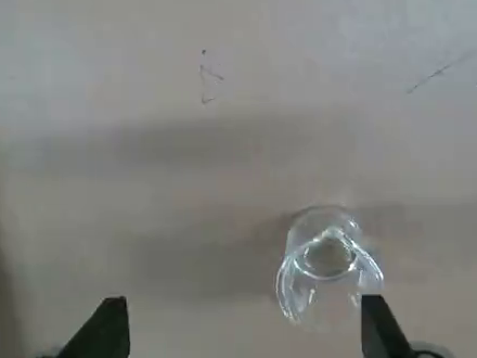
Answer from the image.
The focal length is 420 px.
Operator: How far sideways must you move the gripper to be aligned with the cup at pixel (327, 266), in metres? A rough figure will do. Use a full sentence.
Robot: The TCP must translate sideways to align with the cup at pixel (327, 266), by 0.04 metres to the right.
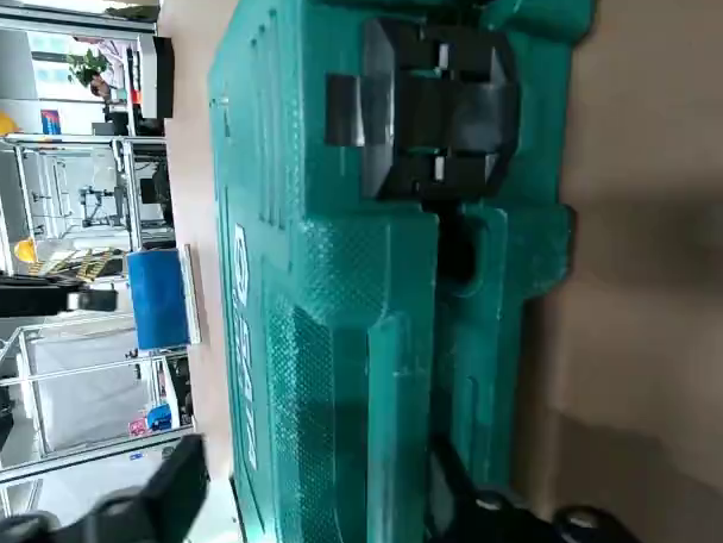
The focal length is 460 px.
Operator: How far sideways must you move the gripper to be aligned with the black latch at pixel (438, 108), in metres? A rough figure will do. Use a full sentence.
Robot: The TCP must translate sideways to align with the black latch at pixel (438, 108), by 0.03 metres to the right.
